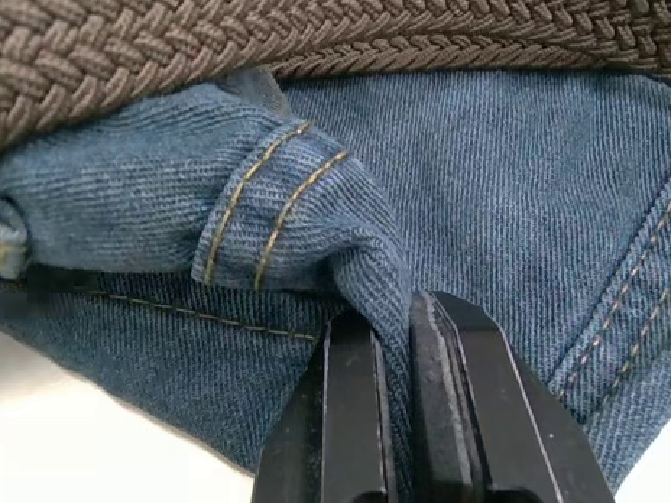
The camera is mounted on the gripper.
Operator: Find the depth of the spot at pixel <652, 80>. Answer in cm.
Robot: 12.2 centimeters
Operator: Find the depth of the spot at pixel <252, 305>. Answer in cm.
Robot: 9.9 centimeters
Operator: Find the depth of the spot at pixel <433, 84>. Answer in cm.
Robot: 12.9 centimeters
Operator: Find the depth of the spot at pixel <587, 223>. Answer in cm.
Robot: 10.8 centimeters
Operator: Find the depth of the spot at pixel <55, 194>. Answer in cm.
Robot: 7.5 centimeters
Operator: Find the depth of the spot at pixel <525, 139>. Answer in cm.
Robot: 12.1 centimeters
